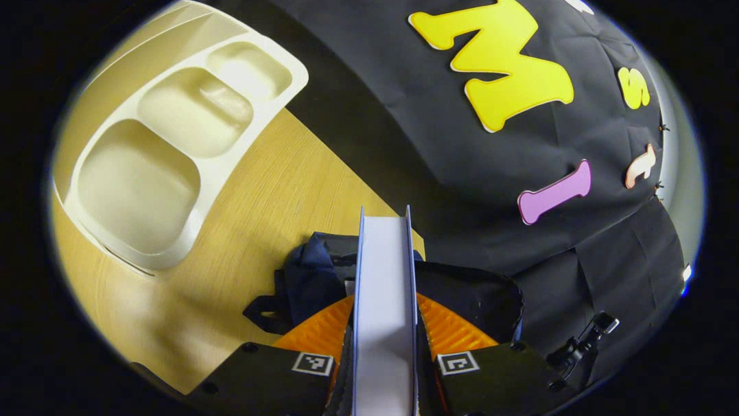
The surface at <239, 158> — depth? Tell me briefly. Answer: Measured from the camera, the surface at <239, 158> is 13.0cm away.
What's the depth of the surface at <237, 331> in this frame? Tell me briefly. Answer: Along the camera's viewing axis, the surface at <237, 331> is 18.6cm out.
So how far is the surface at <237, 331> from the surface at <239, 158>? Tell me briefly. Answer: The straight-line distance between the surface at <237, 331> and the surface at <239, 158> is 22.5cm.
